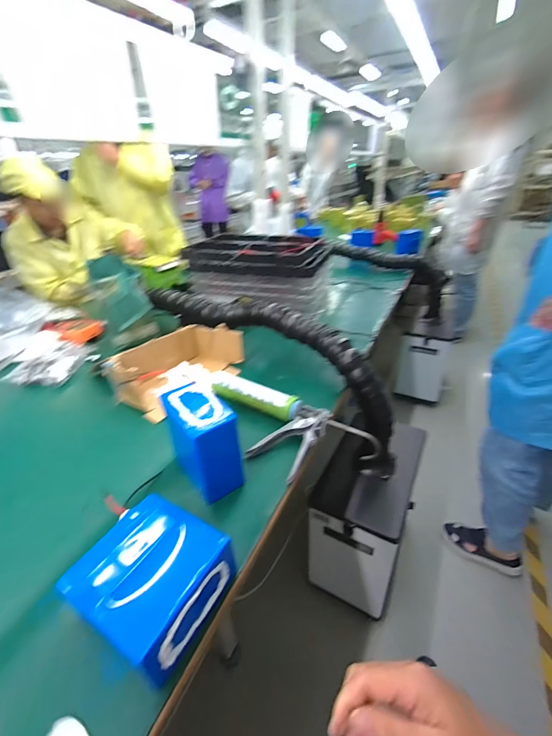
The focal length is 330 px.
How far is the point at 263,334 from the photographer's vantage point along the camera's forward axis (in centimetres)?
109.5

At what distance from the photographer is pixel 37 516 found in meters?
0.554

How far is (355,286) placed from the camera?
5.255 feet

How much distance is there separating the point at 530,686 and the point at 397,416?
1.352 m

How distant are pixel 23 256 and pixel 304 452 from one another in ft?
5.565

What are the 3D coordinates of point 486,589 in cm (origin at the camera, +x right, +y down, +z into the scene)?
(71.2, 74.9, 111.9)

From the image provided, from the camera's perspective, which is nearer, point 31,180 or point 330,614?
point 330,614

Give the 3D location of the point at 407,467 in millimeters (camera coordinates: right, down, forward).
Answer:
(394, 297, 989)

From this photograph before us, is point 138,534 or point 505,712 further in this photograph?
point 505,712

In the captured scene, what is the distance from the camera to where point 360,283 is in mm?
1593

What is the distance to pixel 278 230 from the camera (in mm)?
1713

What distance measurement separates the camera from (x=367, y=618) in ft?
3.290

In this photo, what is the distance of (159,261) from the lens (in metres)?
1.607

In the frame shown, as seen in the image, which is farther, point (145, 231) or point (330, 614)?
point (145, 231)

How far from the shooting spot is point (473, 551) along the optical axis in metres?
1.233

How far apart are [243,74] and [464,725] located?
1.614 metres

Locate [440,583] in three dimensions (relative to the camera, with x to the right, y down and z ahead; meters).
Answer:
(0.572, 0.749, 1.148)

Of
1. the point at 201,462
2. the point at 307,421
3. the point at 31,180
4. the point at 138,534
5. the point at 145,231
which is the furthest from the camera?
the point at 145,231

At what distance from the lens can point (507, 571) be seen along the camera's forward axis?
3.941ft

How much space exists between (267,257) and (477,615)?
4.397 ft

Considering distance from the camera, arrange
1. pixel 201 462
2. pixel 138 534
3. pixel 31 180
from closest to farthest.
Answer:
pixel 138 534
pixel 201 462
pixel 31 180

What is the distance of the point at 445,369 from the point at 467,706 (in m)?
1.810

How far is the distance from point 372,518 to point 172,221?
1918mm
